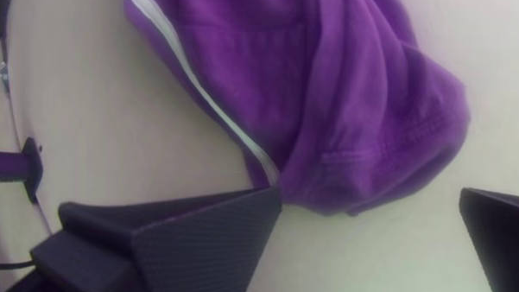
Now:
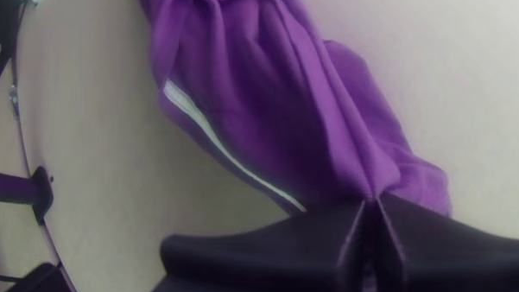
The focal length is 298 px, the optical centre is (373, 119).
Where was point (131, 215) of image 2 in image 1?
[120, 181]
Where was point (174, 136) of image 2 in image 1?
[164, 77]
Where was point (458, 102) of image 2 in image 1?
[499, 15]
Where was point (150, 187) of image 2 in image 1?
[139, 144]
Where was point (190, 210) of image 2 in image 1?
[185, 164]
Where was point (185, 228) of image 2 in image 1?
[180, 188]
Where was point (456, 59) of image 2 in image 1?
out of view
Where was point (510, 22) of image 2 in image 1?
out of view
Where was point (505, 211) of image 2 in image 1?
out of view
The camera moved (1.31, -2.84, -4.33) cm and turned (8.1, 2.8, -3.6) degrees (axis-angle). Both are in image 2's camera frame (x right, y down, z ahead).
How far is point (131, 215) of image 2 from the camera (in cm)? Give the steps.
Match in image 1: (120, 181)
Lens distortion: too large to triangulate
Estimated depth ≈ 18.0 cm
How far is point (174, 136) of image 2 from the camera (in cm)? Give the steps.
Match in image 1: (164, 77)
Lens distortion: too large to triangulate
Estimated depth ≈ 20.5 cm
